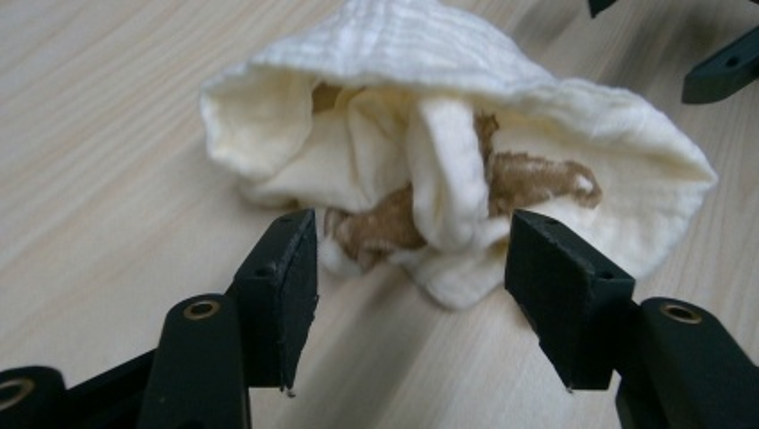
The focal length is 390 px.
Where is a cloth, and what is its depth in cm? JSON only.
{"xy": [391, 120], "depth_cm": 13.3}
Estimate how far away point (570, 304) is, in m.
0.07
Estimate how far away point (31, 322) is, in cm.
12.6
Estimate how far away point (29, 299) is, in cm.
12.9
